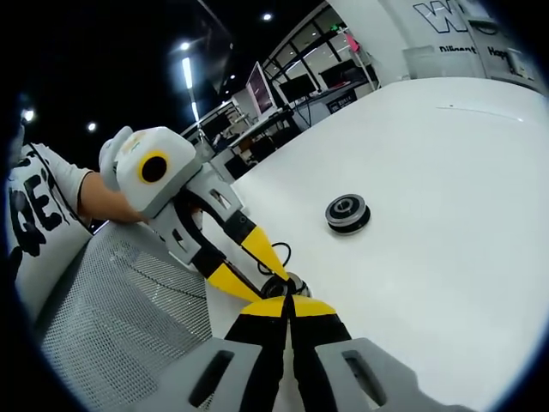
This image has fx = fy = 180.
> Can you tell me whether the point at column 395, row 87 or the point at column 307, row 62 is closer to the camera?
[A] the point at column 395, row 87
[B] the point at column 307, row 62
[A] the point at column 395, row 87
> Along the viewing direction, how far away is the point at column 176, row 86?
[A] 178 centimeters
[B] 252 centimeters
[B] 252 centimeters
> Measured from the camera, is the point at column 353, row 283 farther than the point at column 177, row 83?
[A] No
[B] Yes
[A] No
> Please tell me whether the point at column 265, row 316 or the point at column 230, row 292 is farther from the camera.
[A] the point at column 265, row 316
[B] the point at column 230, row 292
[B] the point at column 230, row 292
